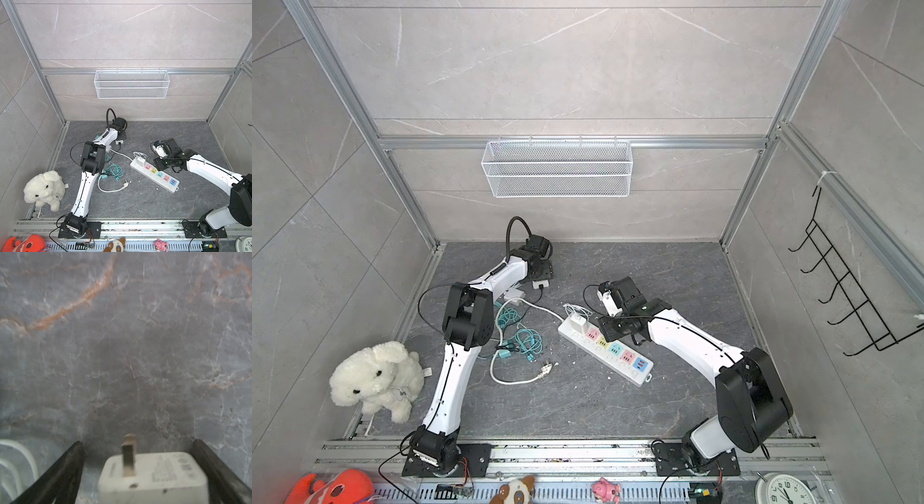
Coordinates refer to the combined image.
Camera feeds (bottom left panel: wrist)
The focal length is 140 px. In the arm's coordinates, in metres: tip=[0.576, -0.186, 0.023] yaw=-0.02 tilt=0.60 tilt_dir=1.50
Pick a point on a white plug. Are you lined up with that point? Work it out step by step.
White plug: at (152, 476)
Spot straight below the gripper: (138, 450)
Error right in the image ≈ 0.006 m
Error up in the image ≈ -0.002 m
Image right, in the arm's axes = (cos(yaw), sin(yaw)) = (cos(-0.02), sin(-0.02)) = (1.000, -0.020)
Image up, in the arm's axes = (-sin(yaw), cos(yaw)) = (0.020, 1.000)
Move = error right × image right + error up × image up = 0.006 × (1.000, -0.020) + (-0.002) × (0.020, 1.000) = (0.006, -0.002) m
Target = tip + move = (0.576, -0.186) + (0.006, -0.002) = (0.582, -0.188) m
Length of the move = √(0.006² + (-0.002)²) = 0.006 m
Lined up (within 0.02 m)? 0.006 < 0.02, so yes
